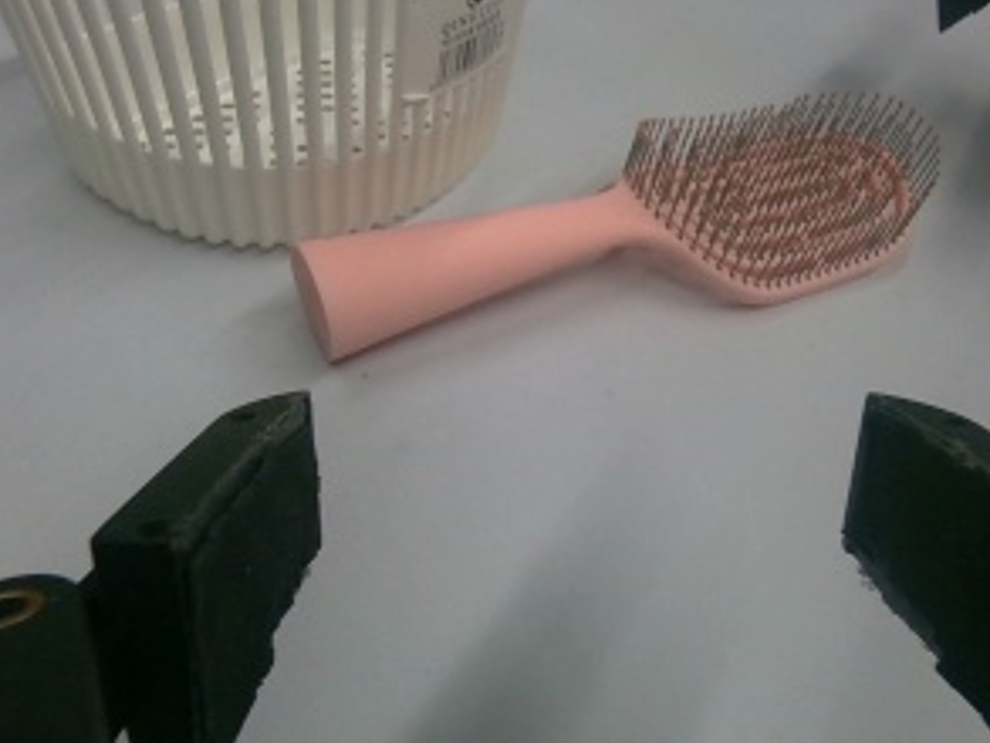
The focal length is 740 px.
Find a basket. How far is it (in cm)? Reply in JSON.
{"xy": [275, 109], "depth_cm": 17.6}
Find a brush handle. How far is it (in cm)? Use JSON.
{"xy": [383, 278], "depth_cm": 18.3}
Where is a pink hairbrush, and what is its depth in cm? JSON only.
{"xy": [765, 194], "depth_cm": 25.8}
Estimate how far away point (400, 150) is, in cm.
20.5
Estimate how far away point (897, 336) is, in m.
0.242
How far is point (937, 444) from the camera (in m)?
0.081
